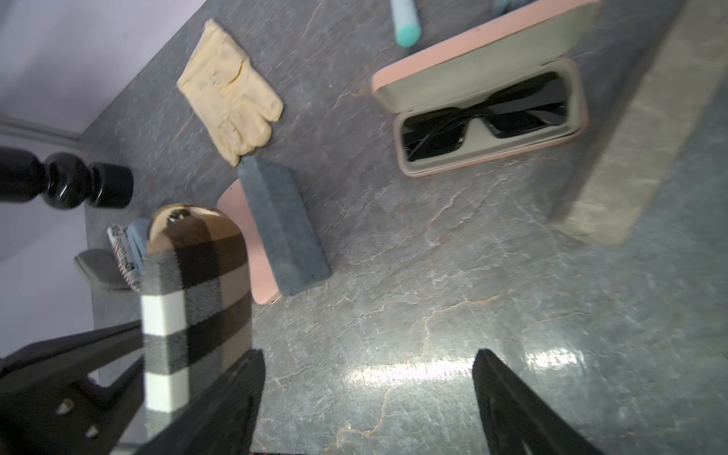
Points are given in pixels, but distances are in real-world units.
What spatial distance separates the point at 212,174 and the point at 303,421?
0.371 m

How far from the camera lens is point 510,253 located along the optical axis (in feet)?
0.795

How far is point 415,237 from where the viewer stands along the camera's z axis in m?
0.281

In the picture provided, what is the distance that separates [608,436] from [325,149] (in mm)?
377

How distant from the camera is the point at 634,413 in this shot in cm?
20.3

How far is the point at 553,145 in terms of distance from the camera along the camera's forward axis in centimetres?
23.3

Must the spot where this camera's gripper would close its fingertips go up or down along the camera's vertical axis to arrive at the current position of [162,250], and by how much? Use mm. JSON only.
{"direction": "up", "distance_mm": 38}

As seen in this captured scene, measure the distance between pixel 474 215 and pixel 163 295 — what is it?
250 mm

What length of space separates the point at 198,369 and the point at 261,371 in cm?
6.3

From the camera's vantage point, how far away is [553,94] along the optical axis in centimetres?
22.3

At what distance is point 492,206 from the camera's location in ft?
0.823

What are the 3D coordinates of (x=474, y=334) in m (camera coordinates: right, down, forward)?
(0.109, 0.104, 0.253)

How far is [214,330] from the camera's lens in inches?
5.62

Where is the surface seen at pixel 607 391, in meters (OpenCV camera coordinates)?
(0.200, 0.131, 0.210)

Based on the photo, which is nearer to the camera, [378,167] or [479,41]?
[479,41]

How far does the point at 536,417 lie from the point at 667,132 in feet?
0.623

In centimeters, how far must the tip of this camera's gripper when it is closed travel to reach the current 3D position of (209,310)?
9.8

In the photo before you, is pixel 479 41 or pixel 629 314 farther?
pixel 629 314

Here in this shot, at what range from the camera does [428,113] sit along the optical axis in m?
0.270

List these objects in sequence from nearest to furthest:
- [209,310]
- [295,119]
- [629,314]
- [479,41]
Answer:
1. [209,310]
2. [479,41]
3. [629,314]
4. [295,119]

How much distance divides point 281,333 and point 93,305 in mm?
562

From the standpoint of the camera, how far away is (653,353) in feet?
0.656

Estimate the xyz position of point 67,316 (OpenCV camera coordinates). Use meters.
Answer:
(-0.681, 0.203, 0.582)

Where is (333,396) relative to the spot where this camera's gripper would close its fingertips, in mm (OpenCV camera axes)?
(-40, 151, 220)

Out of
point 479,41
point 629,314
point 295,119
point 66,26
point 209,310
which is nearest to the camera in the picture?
point 209,310

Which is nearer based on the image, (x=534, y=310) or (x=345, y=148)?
(x=534, y=310)

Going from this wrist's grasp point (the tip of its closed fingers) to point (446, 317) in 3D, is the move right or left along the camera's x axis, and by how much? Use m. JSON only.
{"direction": "right", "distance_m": 0.084}
